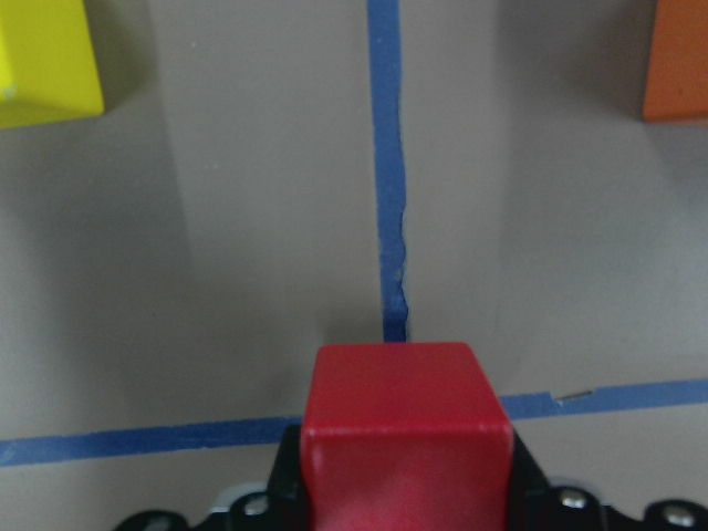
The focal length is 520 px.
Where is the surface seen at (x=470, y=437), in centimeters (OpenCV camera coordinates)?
(2.5, 4.0, 11.9)

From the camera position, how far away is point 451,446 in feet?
0.393

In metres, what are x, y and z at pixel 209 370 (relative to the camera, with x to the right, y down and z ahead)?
(-0.053, 0.036, 0.178)

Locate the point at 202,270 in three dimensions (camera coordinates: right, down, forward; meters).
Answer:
(-0.051, 0.002, 0.167)

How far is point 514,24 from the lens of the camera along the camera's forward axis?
15.1 centimetres

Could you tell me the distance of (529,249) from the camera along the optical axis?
171 millimetres

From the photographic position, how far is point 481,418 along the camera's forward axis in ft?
0.400

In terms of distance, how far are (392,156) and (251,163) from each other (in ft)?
0.142

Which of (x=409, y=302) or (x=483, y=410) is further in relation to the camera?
(x=409, y=302)

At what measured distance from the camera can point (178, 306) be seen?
17.0cm

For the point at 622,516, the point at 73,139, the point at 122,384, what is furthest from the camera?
the point at 122,384

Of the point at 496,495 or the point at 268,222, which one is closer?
the point at 496,495

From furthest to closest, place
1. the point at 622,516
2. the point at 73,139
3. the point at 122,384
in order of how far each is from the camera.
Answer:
1. the point at 122,384
2. the point at 73,139
3. the point at 622,516

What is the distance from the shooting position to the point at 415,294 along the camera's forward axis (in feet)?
0.568

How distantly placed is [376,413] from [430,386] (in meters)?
0.019

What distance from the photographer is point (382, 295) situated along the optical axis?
0.172m

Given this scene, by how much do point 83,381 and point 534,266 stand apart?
0.158 meters

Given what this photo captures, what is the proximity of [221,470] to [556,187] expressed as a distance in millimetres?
152

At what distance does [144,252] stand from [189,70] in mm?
58

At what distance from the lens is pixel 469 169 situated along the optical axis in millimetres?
163

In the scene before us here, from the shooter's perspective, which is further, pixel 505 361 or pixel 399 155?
pixel 505 361

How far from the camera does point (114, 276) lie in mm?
166

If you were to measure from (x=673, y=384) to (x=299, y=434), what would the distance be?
5.49 inches
